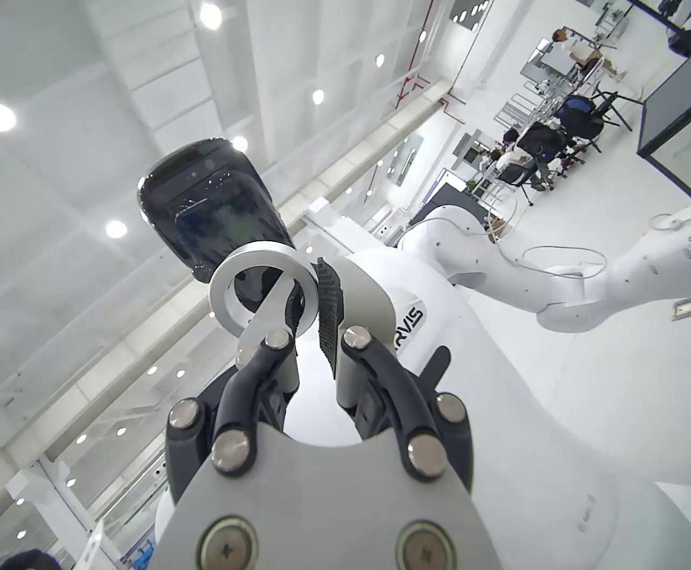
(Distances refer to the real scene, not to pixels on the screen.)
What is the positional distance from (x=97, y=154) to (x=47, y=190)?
0.640 meters

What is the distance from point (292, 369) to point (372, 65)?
19.816 ft

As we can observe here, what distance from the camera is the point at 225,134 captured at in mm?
3642

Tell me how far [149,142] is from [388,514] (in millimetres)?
4125

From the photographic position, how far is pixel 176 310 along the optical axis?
4.406 meters

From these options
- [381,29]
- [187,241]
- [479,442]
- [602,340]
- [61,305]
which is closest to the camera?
[479,442]

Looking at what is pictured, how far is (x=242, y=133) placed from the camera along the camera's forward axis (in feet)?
12.483

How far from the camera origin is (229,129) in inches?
143.26

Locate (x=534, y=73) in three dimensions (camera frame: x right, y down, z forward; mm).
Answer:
(3634, -3622, 4164)

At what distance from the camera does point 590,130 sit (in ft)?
7.868

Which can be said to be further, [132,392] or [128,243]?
[132,392]

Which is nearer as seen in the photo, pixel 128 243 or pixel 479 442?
pixel 479 442

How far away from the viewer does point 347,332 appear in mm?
88

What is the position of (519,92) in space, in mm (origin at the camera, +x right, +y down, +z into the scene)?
(3726, -3644, 4711)

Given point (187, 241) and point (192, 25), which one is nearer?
point (187, 241)

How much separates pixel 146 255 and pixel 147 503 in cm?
471.3

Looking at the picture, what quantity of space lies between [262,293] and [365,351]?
0.304 meters

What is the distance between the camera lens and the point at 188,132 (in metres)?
3.323

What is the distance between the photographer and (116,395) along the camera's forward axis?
4.147 metres

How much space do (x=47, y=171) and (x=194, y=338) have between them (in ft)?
10.425

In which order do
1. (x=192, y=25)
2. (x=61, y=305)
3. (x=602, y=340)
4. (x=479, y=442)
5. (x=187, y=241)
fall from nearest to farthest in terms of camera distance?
1. (x=479, y=442)
2. (x=187, y=241)
3. (x=602, y=340)
4. (x=192, y=25)
5. (x=61, y=305)

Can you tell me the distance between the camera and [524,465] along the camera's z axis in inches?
9.60

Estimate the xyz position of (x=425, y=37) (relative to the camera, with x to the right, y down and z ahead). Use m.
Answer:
(1.968, -4.920, 4.971)
